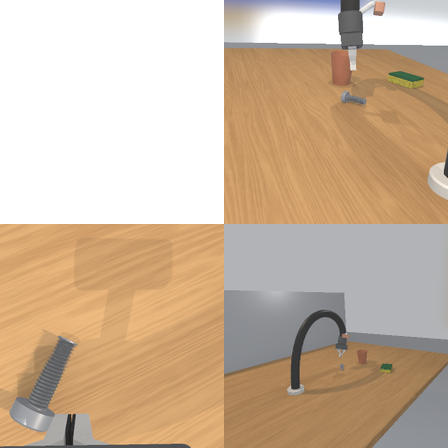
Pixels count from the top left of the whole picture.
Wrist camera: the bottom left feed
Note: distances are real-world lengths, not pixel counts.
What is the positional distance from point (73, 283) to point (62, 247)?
0.092 ft

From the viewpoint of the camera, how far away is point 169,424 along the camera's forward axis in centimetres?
25.6

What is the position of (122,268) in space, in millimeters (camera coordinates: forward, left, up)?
(239, -8, 54)

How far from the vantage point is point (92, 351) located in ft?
0.764

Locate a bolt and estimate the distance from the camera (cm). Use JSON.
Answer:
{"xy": [43, 391], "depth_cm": 19.9}

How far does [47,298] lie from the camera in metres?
0.220

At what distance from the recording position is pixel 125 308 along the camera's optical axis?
0.241 m

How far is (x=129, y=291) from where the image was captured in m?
0.241

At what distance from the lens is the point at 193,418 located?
0.865ft

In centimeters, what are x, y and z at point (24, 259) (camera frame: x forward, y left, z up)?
(21.4, 6.4, 5.6)

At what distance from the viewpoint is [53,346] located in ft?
0.731

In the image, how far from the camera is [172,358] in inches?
10.06
